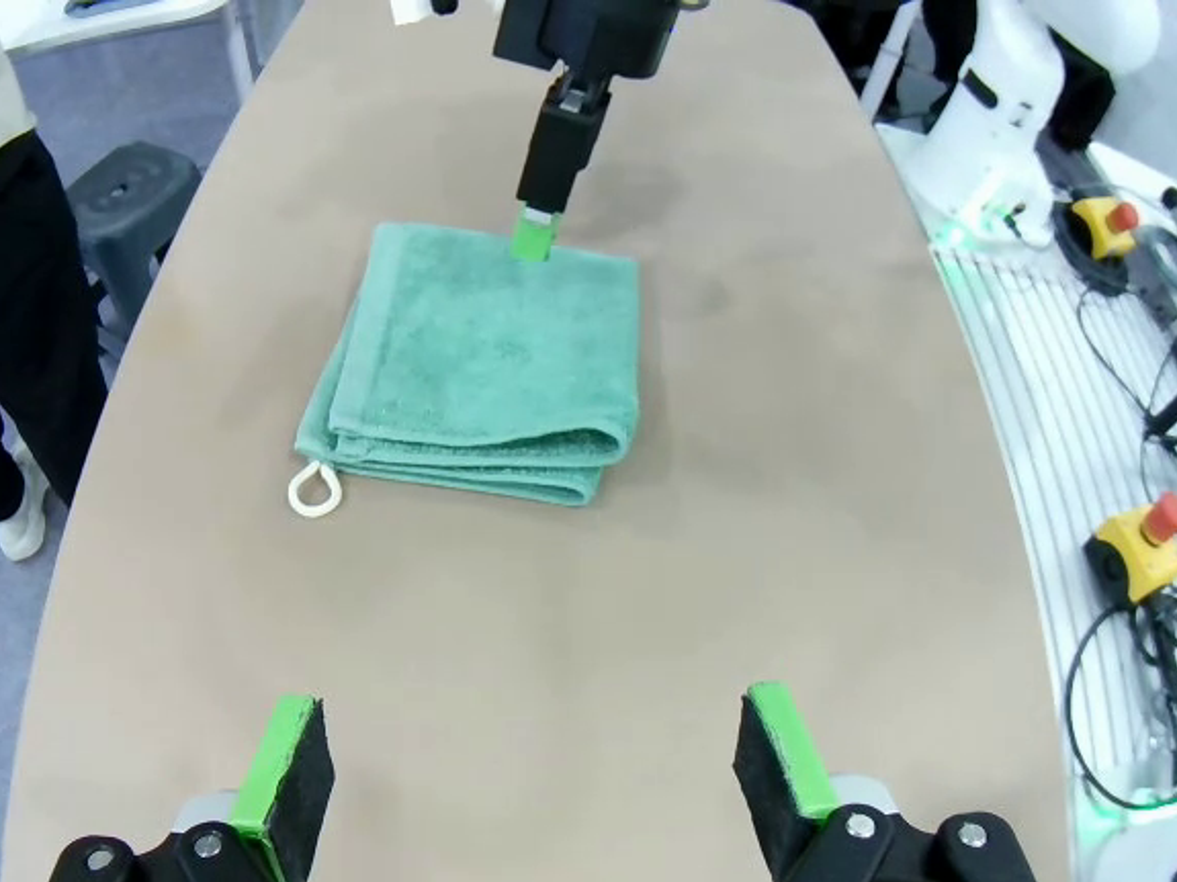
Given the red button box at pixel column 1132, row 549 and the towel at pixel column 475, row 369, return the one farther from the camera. The red button box.
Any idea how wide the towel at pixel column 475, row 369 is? Just about 17.6 centimeters.
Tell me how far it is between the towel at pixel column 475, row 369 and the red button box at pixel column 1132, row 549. About 58.9 centimeters, straight-line.
